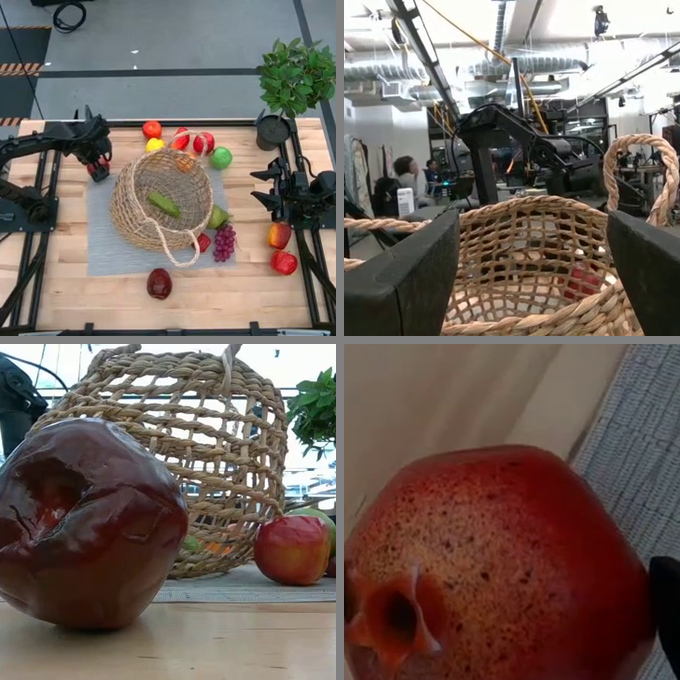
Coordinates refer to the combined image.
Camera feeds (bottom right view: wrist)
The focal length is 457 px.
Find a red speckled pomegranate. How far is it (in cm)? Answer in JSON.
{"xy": [492, 613], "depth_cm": 8.6}
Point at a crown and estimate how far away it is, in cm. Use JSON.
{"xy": [388, 614], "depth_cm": 9.1}
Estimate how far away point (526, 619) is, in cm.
8.6
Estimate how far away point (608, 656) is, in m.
0.090
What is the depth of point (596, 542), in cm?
9.3
